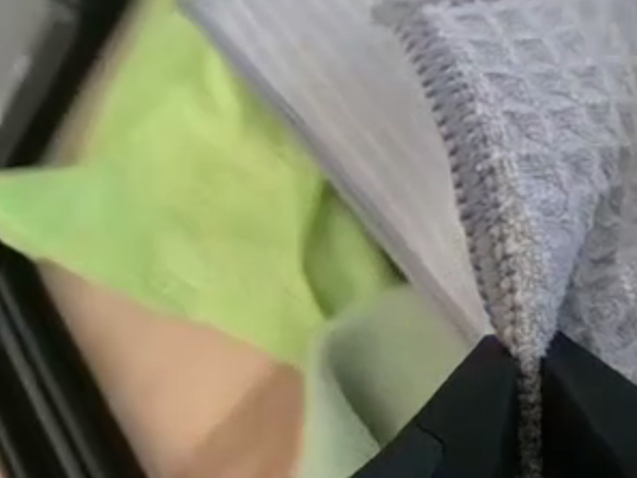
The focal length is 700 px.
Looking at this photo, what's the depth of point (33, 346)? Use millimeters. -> 393 mm
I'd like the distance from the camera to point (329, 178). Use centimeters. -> 25.9 cm
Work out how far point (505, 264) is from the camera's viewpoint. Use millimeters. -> 99 mm
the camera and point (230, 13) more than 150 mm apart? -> yes
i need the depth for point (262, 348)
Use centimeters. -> 29.3 cm
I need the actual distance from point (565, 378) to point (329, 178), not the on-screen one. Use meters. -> 0.182 m
